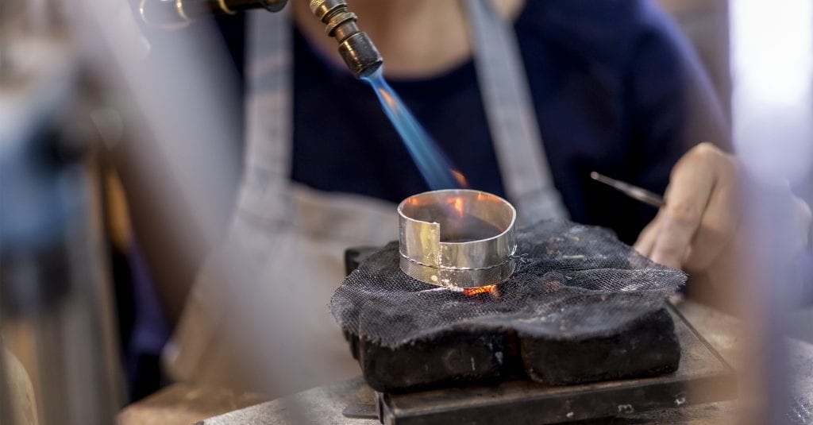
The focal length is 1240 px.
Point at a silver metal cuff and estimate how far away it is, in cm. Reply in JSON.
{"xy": [457, 237], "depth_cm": 64.5}
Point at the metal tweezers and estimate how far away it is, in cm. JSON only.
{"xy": [630, 190], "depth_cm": 76.2}
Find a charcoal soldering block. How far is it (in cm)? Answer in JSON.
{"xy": [606, 354], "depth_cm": 57.4}
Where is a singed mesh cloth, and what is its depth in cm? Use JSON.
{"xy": [520, 303], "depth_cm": 59.5}
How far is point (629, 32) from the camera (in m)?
1.000
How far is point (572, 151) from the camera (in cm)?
99.4
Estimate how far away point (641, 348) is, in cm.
57.6
